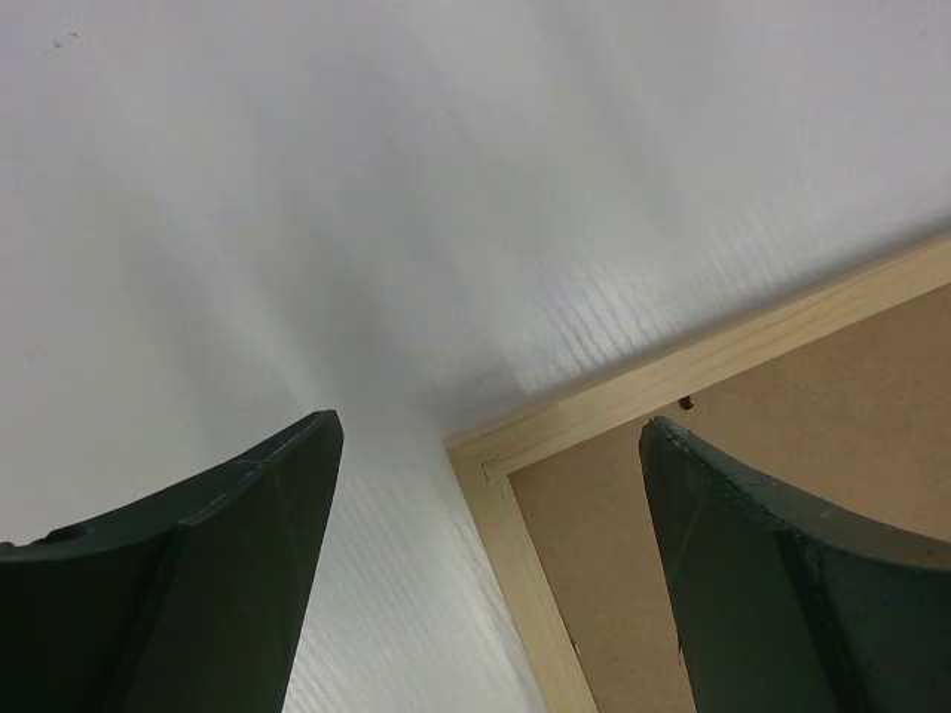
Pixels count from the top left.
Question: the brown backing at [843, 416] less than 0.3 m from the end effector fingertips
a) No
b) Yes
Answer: b)

